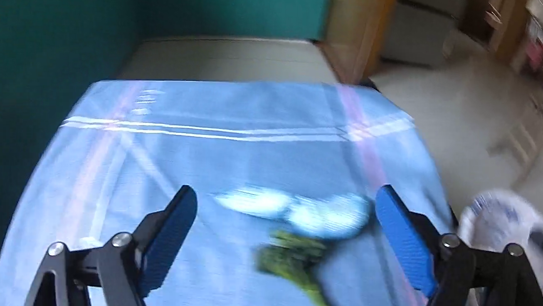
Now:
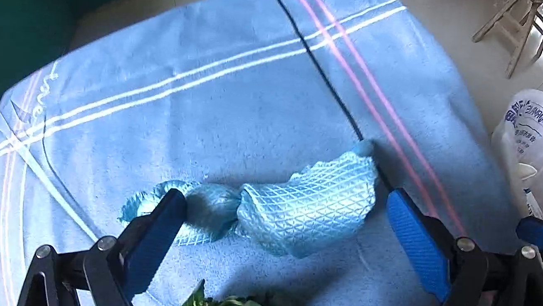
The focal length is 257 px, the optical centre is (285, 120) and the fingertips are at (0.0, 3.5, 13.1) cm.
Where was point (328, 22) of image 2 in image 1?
[360, 124]
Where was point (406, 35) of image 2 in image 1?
[408, 144]
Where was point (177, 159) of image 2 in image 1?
[254, 178]
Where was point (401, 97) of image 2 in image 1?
[394, 179]
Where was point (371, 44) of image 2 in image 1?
[385, 145]
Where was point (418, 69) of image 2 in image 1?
[410, 165]
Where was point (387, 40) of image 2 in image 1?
[395, 145]
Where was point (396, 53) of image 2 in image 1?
[398, 154]
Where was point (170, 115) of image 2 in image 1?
[251, 153]
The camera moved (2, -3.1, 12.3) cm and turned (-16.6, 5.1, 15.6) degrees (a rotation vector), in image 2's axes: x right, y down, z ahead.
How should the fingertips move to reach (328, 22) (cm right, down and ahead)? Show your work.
Same point in image 1: (360, 124)
Lens distortion: small
With the camera's turn undone = (360, 124) rotated by (16.6, -5.1, -15.6) degrees = (327, 31)
Shift in y = 31 − 22 = 9 px, too small to triangulate
Depth ≈ 22.4 cm
Right of the camera ≈ 4.0 cm
Down from the camera ≈ -9.1 cm
From the fingertips = (right, down, depth) − fingertips = (4.0, -9.1, 22.4) − (0.0, 3.5, 13.1) = (4.0, -12.6, 9.3) cm
Would closing now pinch that exact spot? no
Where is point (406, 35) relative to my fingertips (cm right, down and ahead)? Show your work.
Same point in image 1: (408, 144)
Lens distortion: noticeable, but triangulation still works here
With the camera's turn undone = (408, 144) rotated by (16.6, -5.1, -15.6) degrees = (376, 39)
Shift in x = 376 − 406 = -30 px
Pixels from centre = 376 − 285 = 91 px
Depth = (focal length × move right − pixels from centre × move ahead) ÷ shift = (257 × 2 − 91 × 12.3) ÷ (-30) = (514 − 1119.3) ÷ (-30) = -605.3 ÷ (-30) = 20.2 cm
Right of the camera ≈ 10.8 cm
Down from the camera ≈ -7.6 cm
From the fingertips = (right, down, depth) − fingertips = (10.8, -7.6, 20.2) − (0.0, 3.5, 13.1) = (10.8, -11.1, 7.1) cm
Would closing now pinch that exact spot? no
